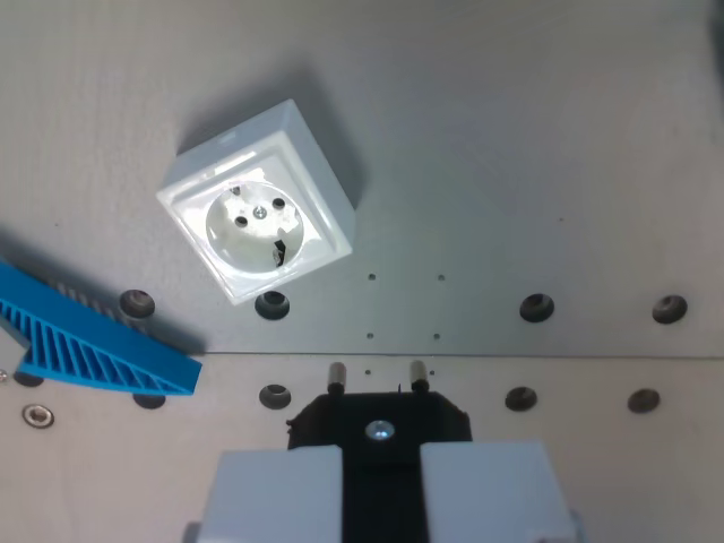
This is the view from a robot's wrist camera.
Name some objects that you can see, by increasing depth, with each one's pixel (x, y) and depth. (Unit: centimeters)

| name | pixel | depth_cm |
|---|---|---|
| white power socket | [260, 203] | 29.7 |
| blue plastic part | [71, 343] | 33.3 |

